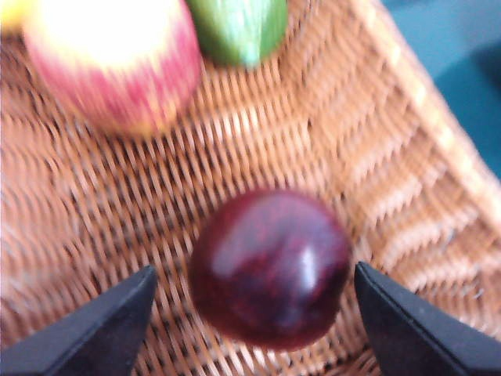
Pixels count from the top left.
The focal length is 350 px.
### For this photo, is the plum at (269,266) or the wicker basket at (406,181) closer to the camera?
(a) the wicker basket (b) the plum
b

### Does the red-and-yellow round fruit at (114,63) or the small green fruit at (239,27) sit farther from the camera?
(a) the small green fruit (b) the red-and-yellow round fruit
a

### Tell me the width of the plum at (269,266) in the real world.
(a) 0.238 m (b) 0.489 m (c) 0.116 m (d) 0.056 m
d

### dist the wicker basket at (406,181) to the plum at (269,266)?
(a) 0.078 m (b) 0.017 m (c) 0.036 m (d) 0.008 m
a

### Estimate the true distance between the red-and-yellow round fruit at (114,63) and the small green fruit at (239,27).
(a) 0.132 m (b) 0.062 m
b

